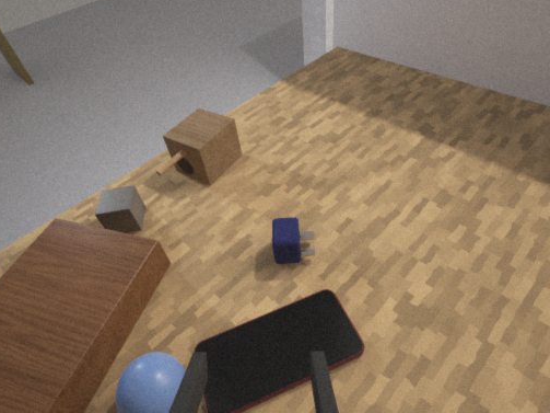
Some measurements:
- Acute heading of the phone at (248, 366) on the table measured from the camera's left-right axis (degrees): 22
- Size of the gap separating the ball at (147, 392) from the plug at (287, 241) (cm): 14
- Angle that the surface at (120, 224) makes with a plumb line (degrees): 0
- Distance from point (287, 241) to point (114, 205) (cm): 22
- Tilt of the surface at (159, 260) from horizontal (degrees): 90
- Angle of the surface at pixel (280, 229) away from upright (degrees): 89
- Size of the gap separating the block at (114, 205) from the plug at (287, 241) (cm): 17
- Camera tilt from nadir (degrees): 43
